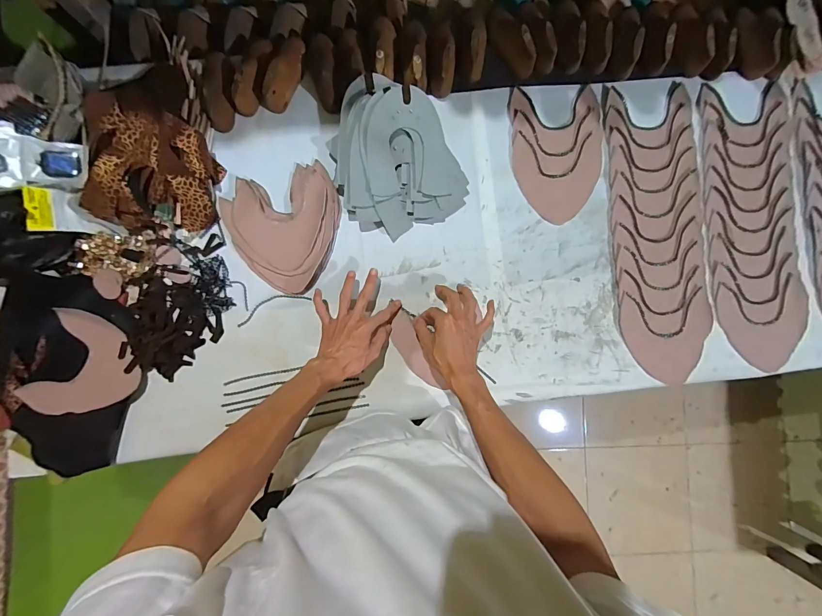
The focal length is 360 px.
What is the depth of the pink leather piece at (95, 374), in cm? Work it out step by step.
Edges: (14, 391), (135, 391)
Physical size: about 19.5 cm
Apparent size = 135 - 14 = 121 px
Depth = focal length * physical size / apparent size = 360 * 19.5 / 121 = 58.0 cm
